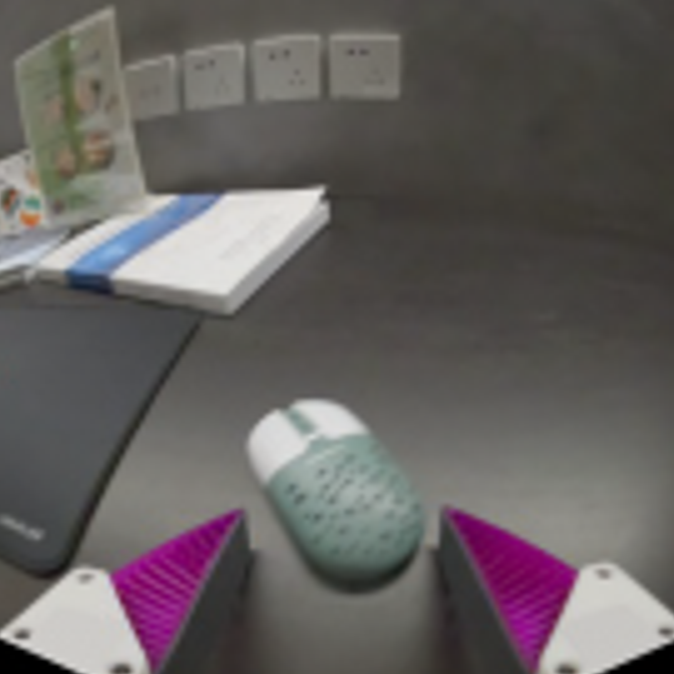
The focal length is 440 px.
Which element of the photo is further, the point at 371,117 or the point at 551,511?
the point at 371,117

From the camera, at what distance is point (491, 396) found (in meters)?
0.27

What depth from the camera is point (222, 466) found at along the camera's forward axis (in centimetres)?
22.7

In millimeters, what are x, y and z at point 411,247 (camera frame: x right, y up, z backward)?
(80, 97, -459)

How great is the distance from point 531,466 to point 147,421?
233 mm

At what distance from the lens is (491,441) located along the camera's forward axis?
0.24 m

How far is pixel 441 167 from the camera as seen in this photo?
1.782ft

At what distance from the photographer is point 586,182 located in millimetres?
515

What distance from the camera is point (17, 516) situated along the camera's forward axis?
18.2cm

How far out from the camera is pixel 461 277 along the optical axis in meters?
0.40

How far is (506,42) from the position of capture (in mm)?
430

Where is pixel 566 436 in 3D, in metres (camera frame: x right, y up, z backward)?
(0.140, -0.060, -0.235)

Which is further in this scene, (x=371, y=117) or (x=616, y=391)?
(x=371, y=117)

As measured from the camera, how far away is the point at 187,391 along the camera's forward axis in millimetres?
279

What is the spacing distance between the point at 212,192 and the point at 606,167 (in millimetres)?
574

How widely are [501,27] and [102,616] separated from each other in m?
0.63

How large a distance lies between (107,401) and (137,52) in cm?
52.5

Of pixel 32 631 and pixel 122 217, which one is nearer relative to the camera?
pixel 32 631

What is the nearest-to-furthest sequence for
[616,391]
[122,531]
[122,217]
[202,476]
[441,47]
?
[122,531] → [202,476] → [616,391] → [441,47] → [122,217]

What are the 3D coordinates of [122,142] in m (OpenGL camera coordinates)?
(-0.288, 0.263, -0.493)

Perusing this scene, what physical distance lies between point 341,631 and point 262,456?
0.10m

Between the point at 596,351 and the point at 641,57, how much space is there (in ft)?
1.53

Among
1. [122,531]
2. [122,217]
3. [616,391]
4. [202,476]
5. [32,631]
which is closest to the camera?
[32,631]
